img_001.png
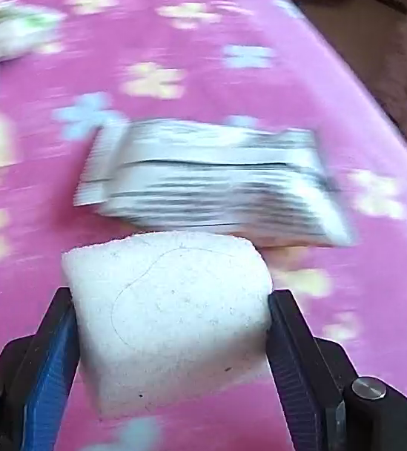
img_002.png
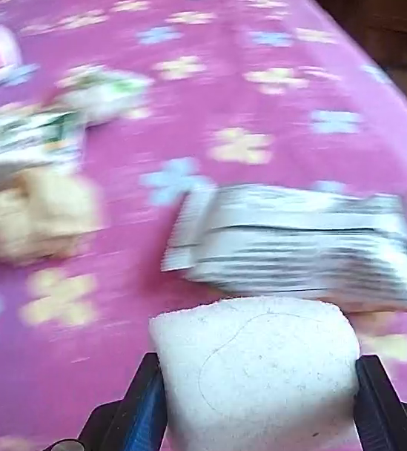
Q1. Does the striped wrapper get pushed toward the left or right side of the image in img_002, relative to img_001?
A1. right

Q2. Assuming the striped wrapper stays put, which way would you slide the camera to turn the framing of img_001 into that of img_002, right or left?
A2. left

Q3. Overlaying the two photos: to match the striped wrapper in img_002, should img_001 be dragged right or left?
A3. right

